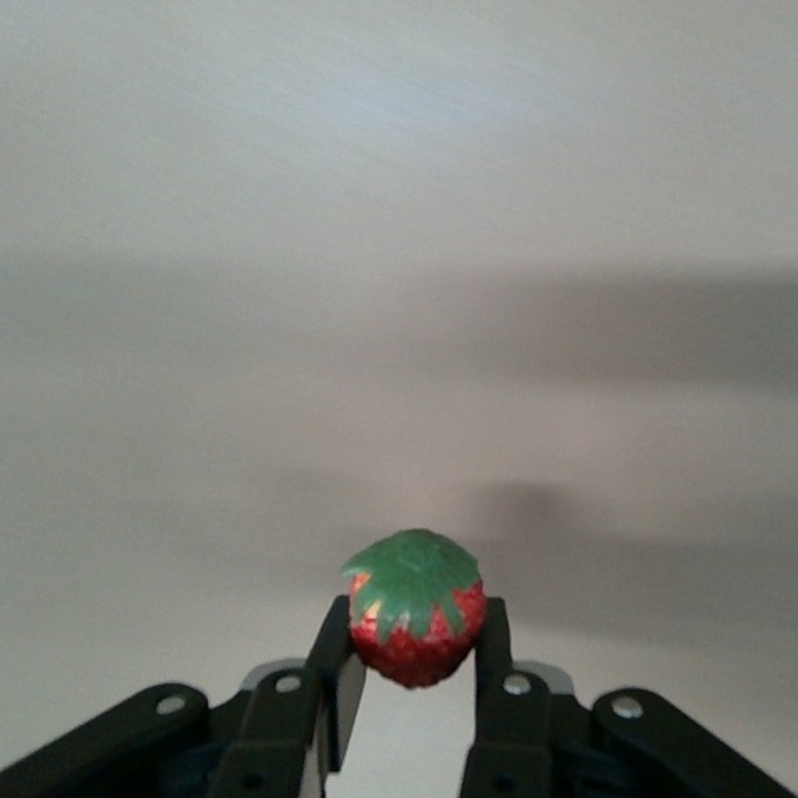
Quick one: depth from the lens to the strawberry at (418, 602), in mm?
134
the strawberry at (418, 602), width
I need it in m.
0.029
